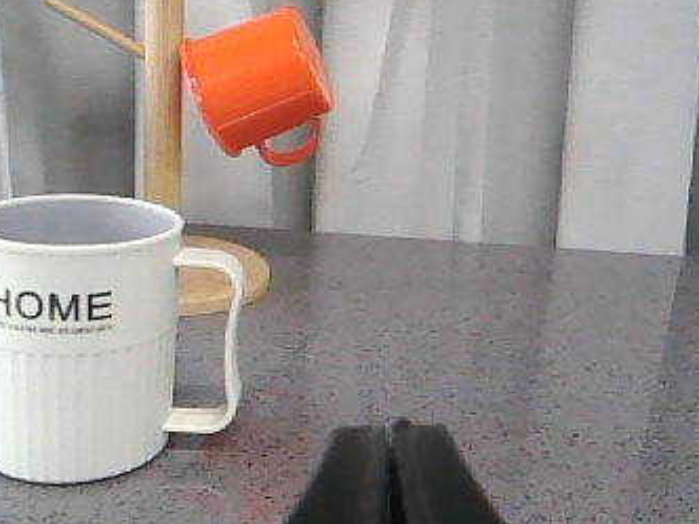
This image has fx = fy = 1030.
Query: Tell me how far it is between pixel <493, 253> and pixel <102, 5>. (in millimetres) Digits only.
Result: 330
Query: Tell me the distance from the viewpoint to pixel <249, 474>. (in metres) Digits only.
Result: 0.421
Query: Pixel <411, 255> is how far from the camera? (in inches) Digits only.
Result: 28.7
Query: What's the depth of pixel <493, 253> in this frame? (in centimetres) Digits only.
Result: 74.1
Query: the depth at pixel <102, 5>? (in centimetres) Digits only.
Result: 74.2
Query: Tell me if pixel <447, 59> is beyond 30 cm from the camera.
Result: Yes.
